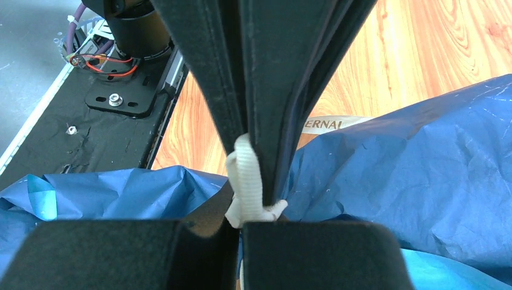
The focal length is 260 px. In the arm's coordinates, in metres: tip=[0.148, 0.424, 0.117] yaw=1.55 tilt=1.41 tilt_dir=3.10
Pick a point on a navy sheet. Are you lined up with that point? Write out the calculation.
Navy sheet: pixel (409, 171)
Spot straight below the gripper: (234, 221)
Error right in the picture ≈ 0.105 m
Error up in the picture ≈ 0.009 m
Picture right, in the arm's axes = (cos(yaw), sin(yaw)) = (cos(1.55), sin(1.55)) = (0.021, 1.000)
Picture up, in the arm's axes = (-sin(yaw), cos(yaw)) = (-1.000, 0.021)
Move = error right * picture right + error up * picture up = 0.105 * (0.021, 1.000) + 0.009 * (-1.000, 0.021) = (-0.007, 0.105) m
New position = tip + move = (0.148, 0.424) + (-0.007, 0.105) = (0.141, 0.529) m
Distance to move = sqrt((-0.007)^2 + 0.105^2) = 0.105 m
Lined up (within 0.02 m)? 0.105 >= 0.02, so no
